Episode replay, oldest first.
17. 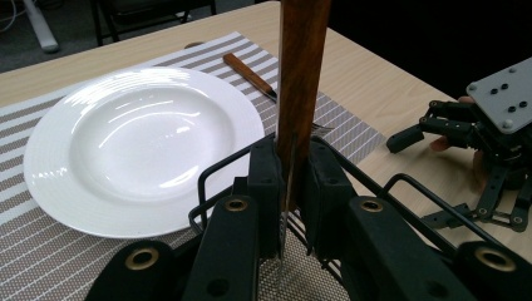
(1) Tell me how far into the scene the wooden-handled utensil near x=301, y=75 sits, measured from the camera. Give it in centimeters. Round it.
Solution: 7 centimetres
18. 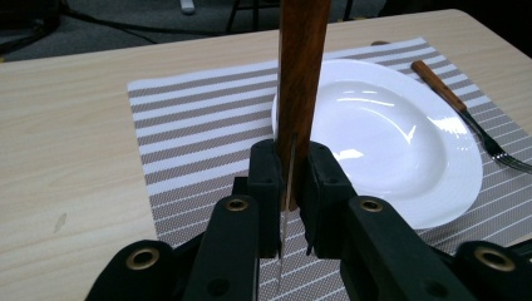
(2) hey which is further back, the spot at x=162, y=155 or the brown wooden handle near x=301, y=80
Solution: The spot at x=162, y=155
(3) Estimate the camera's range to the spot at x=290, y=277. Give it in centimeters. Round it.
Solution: 22 centimetres
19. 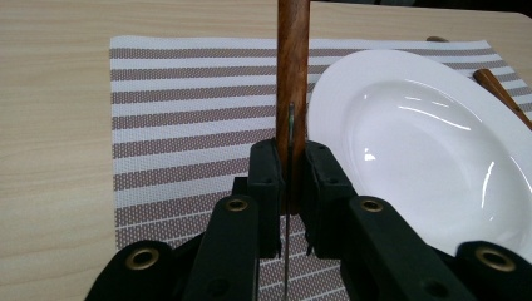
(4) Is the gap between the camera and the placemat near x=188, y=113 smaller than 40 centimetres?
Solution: Yes
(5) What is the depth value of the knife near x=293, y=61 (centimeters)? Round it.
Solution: 9 centimetres
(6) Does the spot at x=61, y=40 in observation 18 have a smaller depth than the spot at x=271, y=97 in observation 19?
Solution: No
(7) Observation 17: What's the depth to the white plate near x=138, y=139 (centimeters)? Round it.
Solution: 29 centimetres
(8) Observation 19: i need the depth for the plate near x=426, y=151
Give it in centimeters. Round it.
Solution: 23 centimetres
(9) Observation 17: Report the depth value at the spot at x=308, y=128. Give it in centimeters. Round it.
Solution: 8 centimetres
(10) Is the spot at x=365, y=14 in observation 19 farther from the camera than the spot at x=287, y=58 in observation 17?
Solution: Yes
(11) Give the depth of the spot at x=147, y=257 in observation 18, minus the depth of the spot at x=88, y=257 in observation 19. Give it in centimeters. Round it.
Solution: -9 centimetres
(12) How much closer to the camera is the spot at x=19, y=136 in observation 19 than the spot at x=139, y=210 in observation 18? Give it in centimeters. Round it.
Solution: 6 centimetres
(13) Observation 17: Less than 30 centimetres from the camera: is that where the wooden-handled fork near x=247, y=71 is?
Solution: No
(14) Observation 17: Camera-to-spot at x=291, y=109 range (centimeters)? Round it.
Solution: 8 centimetres
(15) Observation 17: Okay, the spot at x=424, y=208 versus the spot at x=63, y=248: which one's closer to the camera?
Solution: The spot at x=63, y=248
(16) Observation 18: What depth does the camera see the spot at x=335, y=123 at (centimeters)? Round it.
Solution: 30 centimetres
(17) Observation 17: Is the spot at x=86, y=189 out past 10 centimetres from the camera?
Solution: Yes
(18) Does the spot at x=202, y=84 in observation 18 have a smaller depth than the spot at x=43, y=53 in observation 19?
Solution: No
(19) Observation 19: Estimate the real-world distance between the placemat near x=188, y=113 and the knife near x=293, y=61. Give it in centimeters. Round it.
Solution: 13 centimetres
